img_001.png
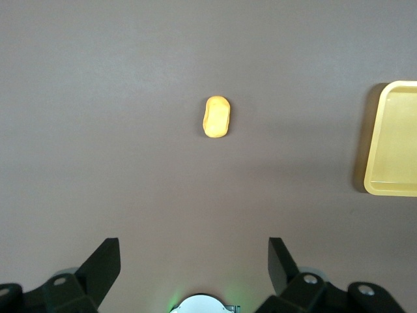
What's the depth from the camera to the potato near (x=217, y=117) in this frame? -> Close to 22 inches.
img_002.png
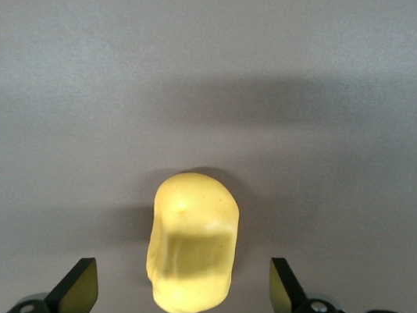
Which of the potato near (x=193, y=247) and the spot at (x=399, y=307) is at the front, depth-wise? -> It looks like the potato near (x=193, y=247) is nearer.
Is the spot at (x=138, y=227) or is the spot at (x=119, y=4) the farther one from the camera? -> That's the spot at (x=138, y=227).
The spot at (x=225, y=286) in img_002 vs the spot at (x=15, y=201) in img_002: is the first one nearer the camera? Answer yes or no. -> Yes
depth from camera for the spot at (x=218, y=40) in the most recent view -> It's 7 inches away.
